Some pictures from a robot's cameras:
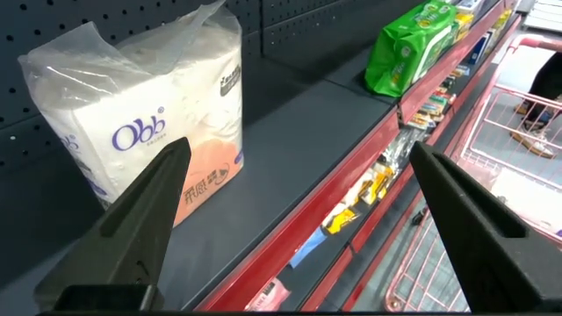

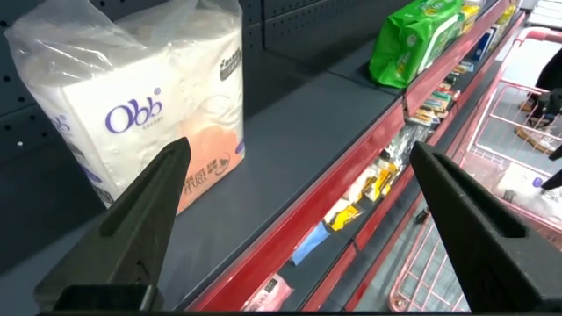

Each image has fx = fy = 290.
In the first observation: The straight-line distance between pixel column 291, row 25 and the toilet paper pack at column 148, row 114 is 0.545 m.
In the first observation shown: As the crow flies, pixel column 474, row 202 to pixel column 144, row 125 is 0.207 m.
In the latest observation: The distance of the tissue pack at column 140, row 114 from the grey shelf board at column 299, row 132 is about 0.237 m.
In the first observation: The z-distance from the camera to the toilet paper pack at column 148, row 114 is 0.213 m.
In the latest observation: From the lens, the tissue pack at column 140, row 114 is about 0.207 m away.
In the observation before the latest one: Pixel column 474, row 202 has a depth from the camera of 0.092 m.
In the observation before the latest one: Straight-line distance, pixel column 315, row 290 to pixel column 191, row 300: 0.492 m.
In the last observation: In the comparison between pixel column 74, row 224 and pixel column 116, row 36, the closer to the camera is pixel column 116, row 36.
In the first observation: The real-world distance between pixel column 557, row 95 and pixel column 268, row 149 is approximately 2.135 m.
